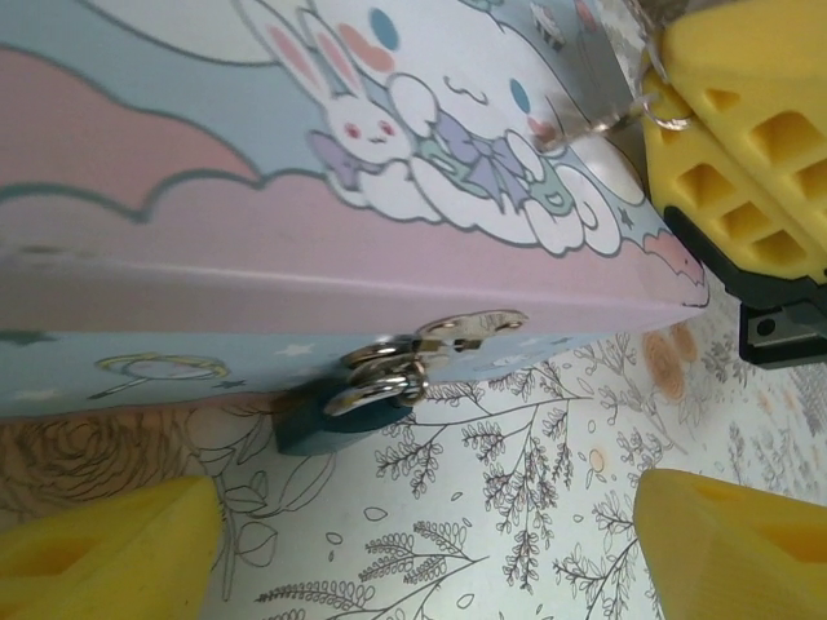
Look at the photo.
> In gripper-forward terms, how far away is the silver key located at (605,125) from the tips in centimeters? No need to be exact. Don't use digits.
Five centimetres.
> How deep is the clasp located at (472,326) relative to the fingertips, in the gripper's pointing direction in centimeters? No need to be exact. Don't use digits.
One centimetre.
> What planar nudge makes the fingers point straight at the clasp located at (472,326) in centimeters? No need to be exact. Don't use digits.
Right by one centimetre and up by three centimetres.
> Tell me if the tool tip is pointed at the silver key located at (605,125) with no more than 5 centimetres of miss.
No.
> Robot, how far are your fingertips from the silver shackle located at (381,377) in centimeters? No need to be exact. Don't use digits.
Two centimetres.
> For the next grasp on the padlock located at (326,415), shift left or shift right?
Left.
